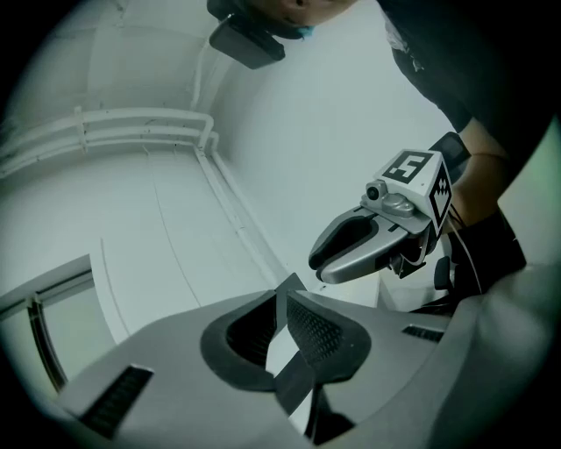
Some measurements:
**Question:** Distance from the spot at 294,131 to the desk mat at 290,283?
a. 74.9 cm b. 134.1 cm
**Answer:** b.

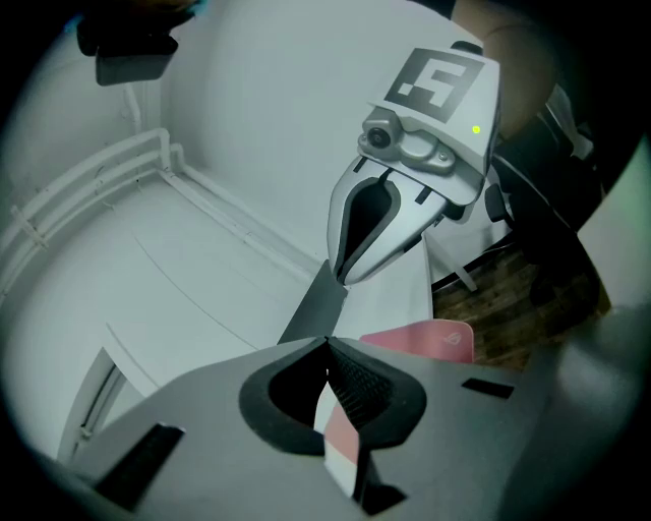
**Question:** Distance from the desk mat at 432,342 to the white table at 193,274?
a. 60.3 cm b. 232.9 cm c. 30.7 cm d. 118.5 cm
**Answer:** d.

